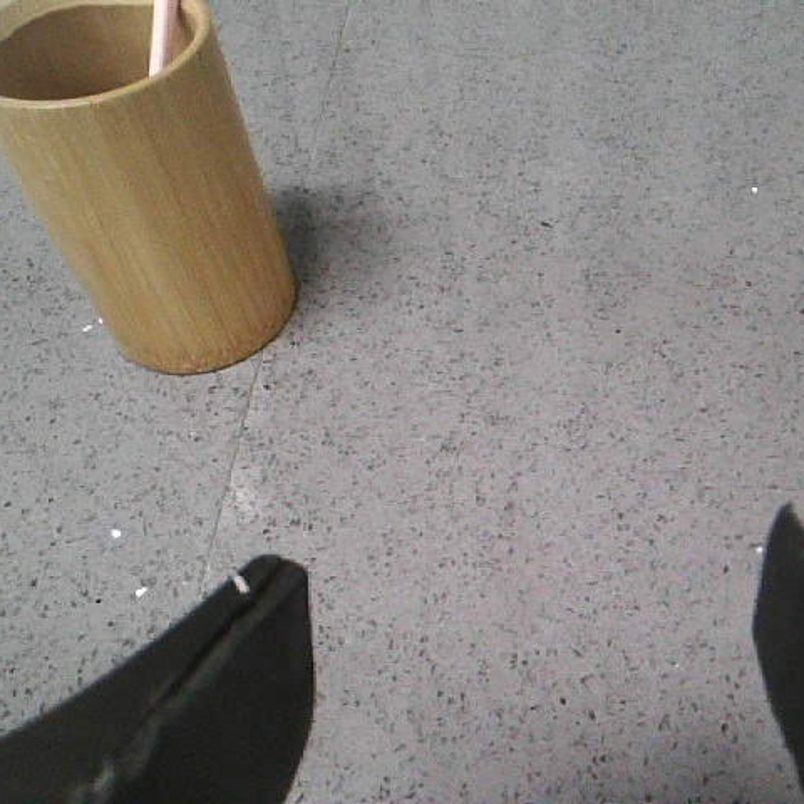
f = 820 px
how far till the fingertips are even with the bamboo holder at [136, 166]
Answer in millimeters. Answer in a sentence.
The approach depth from the fingertips to the bamboo holder at [136, 166] is about 178 millimeters.

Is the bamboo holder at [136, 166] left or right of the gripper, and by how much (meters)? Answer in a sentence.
Lining my fingers up with the bamboo holder at [136, 166] takes a sideways move of 0.126 meters to the left.

